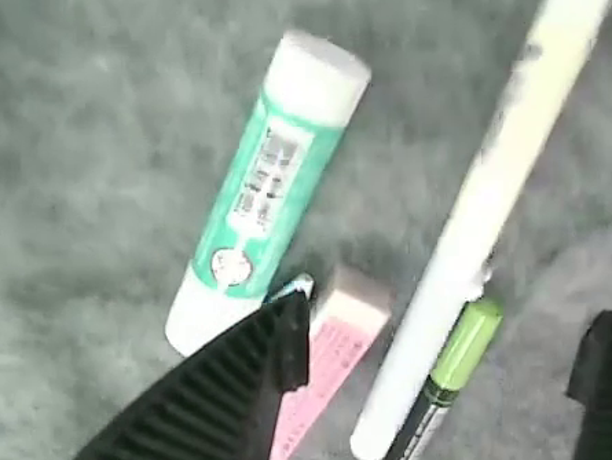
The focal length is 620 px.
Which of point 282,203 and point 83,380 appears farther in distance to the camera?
point 83,380

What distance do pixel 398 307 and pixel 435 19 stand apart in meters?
0.078

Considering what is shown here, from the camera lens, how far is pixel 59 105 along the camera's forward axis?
0.507 feet

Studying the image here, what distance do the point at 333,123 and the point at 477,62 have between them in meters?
0.037

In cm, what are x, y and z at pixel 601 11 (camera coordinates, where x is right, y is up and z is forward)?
(6.3, 4.6, 12.6)

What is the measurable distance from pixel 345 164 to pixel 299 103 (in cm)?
2.5

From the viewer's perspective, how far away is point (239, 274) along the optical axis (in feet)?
0.503

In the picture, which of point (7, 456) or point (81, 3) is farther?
point (7, 456)

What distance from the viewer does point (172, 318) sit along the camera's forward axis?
0.541 feet

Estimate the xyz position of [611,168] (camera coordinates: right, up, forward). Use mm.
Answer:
(75, 15, 147)

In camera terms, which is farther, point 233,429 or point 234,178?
point 234,178

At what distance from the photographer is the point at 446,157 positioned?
0.150 m

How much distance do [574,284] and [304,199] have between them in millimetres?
77

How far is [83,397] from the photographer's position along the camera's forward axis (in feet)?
0.645

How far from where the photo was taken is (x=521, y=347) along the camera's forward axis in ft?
0.568

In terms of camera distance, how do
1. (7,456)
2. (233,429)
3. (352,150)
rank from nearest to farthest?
(233,429), (352,150), (7,456)

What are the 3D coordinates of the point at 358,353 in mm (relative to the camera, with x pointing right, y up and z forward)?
(14, -33, 164)

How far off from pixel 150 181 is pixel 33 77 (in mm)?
35

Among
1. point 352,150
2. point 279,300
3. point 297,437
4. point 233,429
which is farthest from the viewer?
point 297,437

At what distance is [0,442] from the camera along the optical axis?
0.686 feet

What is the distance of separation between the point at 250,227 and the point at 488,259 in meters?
0.062

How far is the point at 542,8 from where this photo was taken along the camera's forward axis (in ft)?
0.428

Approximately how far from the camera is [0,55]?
151mm
